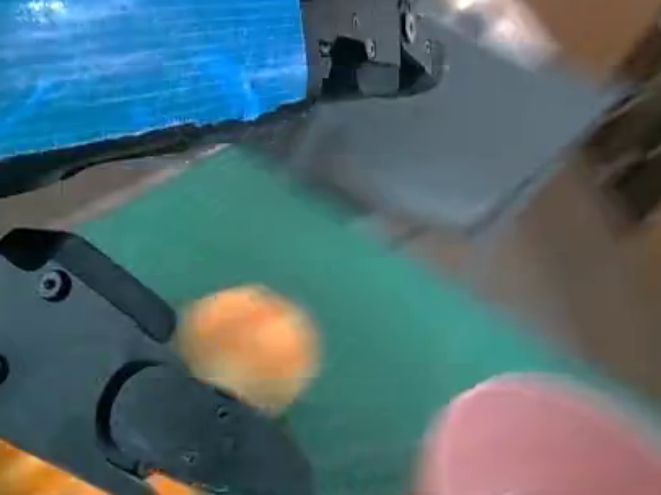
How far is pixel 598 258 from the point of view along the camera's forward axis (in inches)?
94.75

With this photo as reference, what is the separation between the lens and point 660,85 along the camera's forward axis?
109.52 inches

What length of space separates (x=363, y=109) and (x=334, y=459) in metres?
0.77

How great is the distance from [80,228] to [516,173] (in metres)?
0.88

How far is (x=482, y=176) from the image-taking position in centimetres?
113.3

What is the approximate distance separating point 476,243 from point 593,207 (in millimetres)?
1737

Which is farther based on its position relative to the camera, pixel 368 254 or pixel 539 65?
pixel 539 65

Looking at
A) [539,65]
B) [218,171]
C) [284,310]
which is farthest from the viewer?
[539,65]

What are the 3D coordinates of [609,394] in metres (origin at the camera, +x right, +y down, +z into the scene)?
(0.231, 0.122, 0.536)

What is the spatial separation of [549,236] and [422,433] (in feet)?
6.88

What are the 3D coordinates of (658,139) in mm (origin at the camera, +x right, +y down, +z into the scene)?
(1365, -452, 2657)

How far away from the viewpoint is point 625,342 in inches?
79.35

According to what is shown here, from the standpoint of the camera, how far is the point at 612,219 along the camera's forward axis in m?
2.78

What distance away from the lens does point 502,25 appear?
120.4cm

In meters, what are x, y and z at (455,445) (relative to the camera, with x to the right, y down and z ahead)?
(0.062, 0.099, 0.325)

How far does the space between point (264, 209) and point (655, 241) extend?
7.602 feet

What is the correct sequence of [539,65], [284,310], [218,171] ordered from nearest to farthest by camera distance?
[284,310] < [218,171] < [539,65]

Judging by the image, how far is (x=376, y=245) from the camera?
552mm

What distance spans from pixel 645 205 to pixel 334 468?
2.56 meters

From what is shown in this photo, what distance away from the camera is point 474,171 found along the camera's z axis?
3.685ft

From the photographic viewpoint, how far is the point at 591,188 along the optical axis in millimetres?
2965

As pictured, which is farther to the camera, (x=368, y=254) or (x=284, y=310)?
(x=368, y=254)

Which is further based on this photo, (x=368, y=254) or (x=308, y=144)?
(x=308, y=144)
